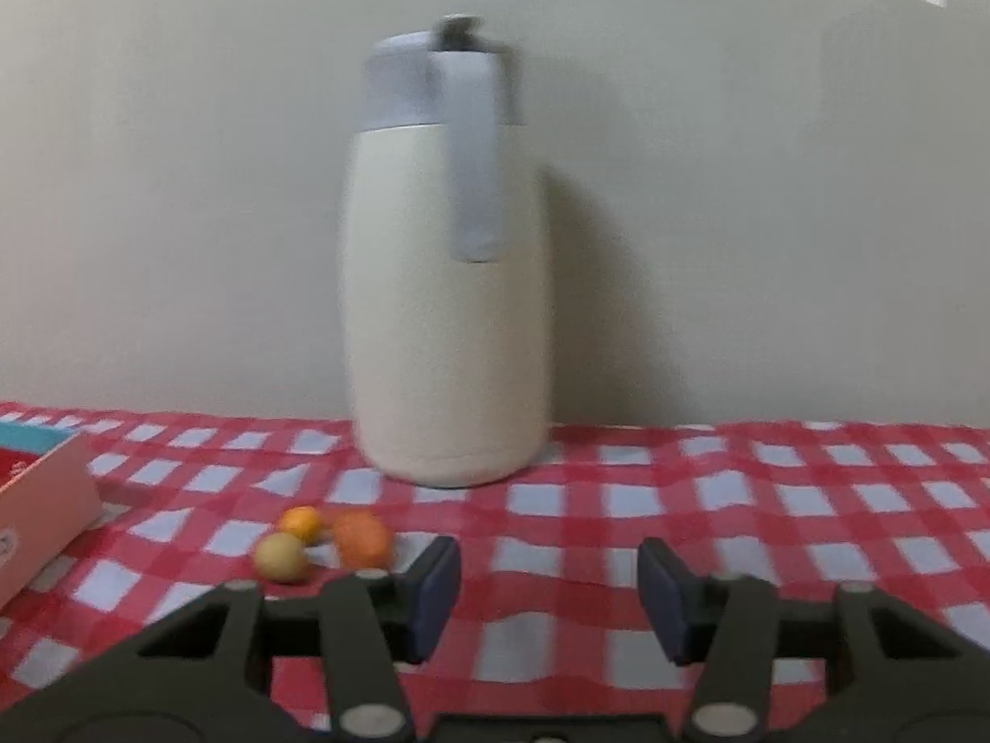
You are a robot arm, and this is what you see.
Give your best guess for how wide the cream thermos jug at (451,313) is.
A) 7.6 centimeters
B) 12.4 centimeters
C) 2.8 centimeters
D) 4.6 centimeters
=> B) 12.4 centimeters
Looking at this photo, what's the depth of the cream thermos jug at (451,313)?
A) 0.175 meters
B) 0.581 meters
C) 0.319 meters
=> C) 0.319 meters
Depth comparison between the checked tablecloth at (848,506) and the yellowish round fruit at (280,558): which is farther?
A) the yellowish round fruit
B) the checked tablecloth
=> B) the checked tablecloth
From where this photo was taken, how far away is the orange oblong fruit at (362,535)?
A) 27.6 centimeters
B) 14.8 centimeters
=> A) 27.6 centimeters
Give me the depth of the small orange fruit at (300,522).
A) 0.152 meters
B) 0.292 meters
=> B) 0.292 meters
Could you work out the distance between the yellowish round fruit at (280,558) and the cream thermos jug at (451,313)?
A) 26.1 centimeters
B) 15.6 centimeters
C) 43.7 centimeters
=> B) 15.6 centimeters
